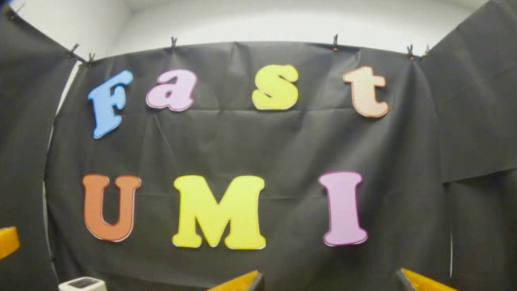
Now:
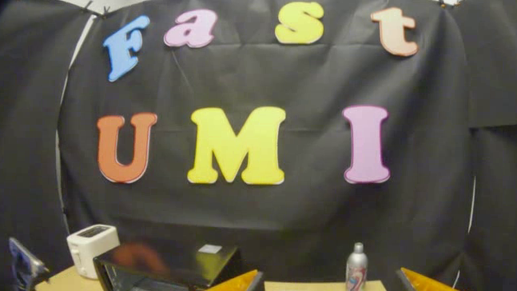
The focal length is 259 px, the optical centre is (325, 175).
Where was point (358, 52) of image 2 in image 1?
[332, 117]
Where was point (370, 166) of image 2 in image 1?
[348, 229]
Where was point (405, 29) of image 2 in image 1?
[376, 88]
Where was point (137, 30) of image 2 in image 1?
[120, 86]
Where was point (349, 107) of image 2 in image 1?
[325, 174]
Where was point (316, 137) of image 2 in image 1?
[295, 205]
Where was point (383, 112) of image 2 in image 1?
[357, 176]
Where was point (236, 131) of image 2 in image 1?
[217, 199]
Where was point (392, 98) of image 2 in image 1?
[366, 162]
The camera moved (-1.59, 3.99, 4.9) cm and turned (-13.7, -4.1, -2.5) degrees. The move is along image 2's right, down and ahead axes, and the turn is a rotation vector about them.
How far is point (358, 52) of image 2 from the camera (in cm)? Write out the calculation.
Same point in image 1: (332, 117)
Lens distortion: too large to triangulate
Depth by eye ≈ 96.8 cm
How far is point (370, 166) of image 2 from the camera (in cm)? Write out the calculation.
Same point in image 1: (348, 229)
Lens distortion: too large to triangulate
Depth by eye ≈ 101.9 cm
